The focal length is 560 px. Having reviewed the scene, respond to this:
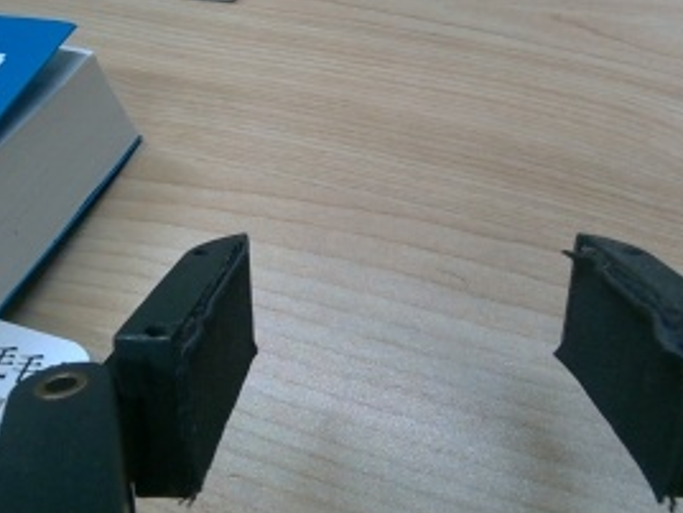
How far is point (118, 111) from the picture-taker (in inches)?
6.96

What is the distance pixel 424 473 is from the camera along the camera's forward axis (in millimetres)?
124

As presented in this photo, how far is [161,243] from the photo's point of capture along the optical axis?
167 millimetres

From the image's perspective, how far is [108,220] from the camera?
0.572ft

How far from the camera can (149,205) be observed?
0.175 m

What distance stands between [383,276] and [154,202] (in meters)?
0.078

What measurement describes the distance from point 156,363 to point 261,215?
10.3 centimetres

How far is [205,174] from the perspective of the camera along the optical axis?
17.8 centimetres

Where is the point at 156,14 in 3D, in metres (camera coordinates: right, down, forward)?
(-0.076, -0.100, 0.227)

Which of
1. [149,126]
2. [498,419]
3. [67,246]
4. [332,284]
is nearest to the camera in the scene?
[498,419]

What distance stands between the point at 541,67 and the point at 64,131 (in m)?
0.150

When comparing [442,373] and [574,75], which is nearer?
[442,373]

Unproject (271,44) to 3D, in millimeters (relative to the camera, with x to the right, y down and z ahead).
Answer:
(-26, -80, 207)

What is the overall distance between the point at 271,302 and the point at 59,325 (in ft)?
0.198

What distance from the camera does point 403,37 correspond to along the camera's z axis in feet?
0.649

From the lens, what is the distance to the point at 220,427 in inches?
3.29

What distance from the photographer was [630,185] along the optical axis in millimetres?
153

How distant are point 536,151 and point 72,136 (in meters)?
0.136

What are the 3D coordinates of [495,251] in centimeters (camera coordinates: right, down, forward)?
(4.2, -0.1, 14.9)

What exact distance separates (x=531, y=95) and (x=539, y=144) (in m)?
0.021

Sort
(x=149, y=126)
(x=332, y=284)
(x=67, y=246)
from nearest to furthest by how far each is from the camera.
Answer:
(x=332, y=284) < (x=67, y=246) < (x=149, y=126)

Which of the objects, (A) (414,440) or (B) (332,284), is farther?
(B) (332,284)

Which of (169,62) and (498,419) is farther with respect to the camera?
(169,62)
